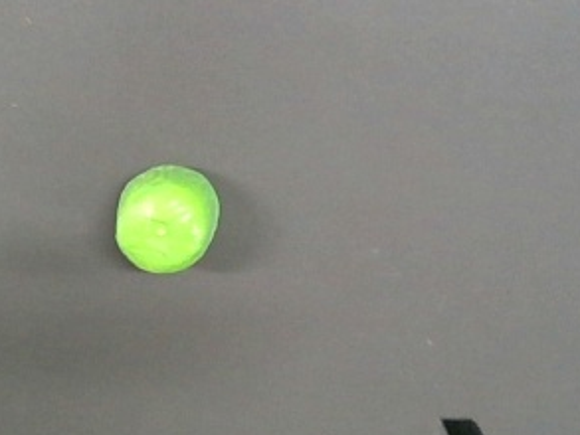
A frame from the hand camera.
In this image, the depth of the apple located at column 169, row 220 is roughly 51 cm.
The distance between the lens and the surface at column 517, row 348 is 62 cm.
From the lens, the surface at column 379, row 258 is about 60 cm away.
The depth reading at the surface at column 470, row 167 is 58 cm.
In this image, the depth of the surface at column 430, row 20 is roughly 56 cm.
